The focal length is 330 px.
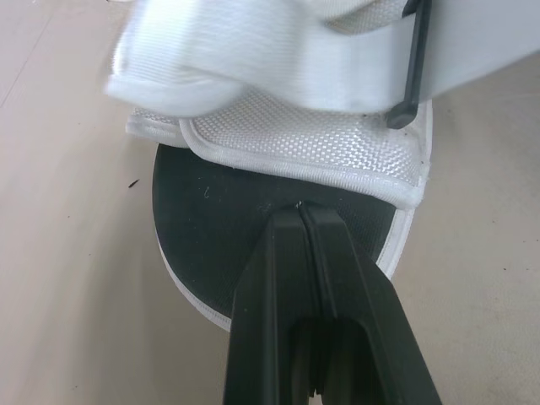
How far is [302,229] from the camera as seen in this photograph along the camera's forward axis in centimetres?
7.2

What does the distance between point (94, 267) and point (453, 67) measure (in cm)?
14.5

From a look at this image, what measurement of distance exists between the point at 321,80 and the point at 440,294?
0.076 metres

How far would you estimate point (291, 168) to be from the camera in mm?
92

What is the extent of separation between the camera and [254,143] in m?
0.095

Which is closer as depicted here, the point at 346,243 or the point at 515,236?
the point at 346,243

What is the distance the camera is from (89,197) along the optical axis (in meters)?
0.161

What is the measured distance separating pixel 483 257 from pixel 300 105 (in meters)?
0.078

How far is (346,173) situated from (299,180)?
0.014 meters

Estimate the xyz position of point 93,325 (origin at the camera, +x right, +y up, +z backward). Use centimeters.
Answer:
(-6.9, -4.7, -12.8)

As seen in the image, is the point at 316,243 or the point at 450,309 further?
the point at 450,309

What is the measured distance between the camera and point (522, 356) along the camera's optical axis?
0.093 metres

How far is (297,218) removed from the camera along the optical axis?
78 millimetres

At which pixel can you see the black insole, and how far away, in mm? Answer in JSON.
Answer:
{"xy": [212, 237], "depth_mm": 102}

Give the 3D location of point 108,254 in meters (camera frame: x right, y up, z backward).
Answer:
(-0.070, -0.022, -0.142)

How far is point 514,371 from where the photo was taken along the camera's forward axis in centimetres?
9.2

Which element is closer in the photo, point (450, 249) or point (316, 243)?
point (316, 243)

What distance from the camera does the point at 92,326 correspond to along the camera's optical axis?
0.419 ft
